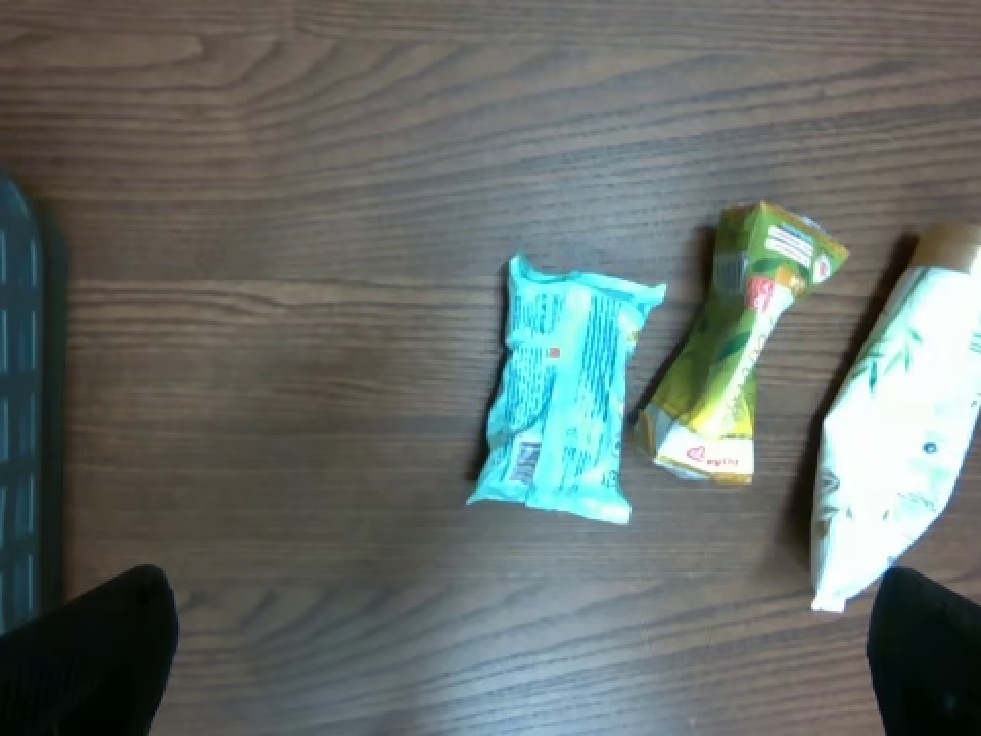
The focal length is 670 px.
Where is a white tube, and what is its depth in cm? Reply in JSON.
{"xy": [906, 407], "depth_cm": 33.2}
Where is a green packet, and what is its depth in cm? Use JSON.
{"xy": [779, 254], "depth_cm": 29.6}
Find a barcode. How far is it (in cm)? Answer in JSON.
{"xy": [530, 448], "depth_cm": 33.0}
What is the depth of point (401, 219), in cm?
34.6
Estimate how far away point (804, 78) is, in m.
0.356
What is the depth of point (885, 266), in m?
0.365
